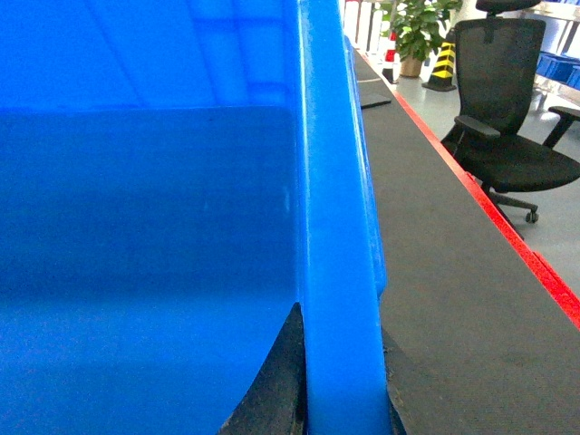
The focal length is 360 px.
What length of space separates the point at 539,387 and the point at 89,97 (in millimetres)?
515

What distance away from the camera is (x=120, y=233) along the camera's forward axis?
0.846 feet

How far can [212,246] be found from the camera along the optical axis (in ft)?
0.83

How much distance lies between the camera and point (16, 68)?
25.9 centimetres

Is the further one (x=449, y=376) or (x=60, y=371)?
(x=449, y=376)

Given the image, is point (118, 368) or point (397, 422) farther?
point (118, 368)

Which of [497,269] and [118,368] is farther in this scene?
[497,269]

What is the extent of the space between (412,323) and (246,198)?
30.7 centimetres

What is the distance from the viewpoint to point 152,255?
25.1cm

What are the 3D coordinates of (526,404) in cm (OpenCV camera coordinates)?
(23.8, 18.7, 37.5)

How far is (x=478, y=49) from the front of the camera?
1733 millimetres

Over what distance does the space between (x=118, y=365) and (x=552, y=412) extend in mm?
410

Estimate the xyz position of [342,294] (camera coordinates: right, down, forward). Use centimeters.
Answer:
(1.0, 1.5, 7.6)

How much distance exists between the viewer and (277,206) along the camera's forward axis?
0.27 m

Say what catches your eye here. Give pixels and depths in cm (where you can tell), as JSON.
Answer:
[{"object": "red strip", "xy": [507, 236], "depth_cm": 62.3}, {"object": "plant", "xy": [418, 27]}, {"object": "striped cone", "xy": [441, 64]}, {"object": "black office chair", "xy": [507, 99]}]

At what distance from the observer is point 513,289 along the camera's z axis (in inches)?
20.29

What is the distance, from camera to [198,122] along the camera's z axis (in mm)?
284

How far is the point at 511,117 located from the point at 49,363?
2.18 m
